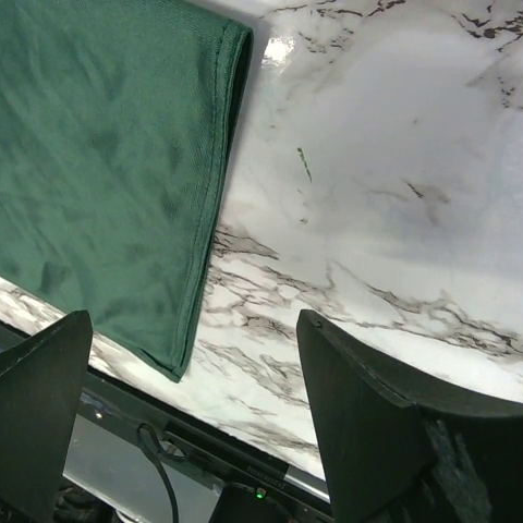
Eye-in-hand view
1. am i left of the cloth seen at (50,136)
no
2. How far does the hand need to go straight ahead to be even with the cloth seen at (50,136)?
The cloth seen at (50,136): 9.6cm.
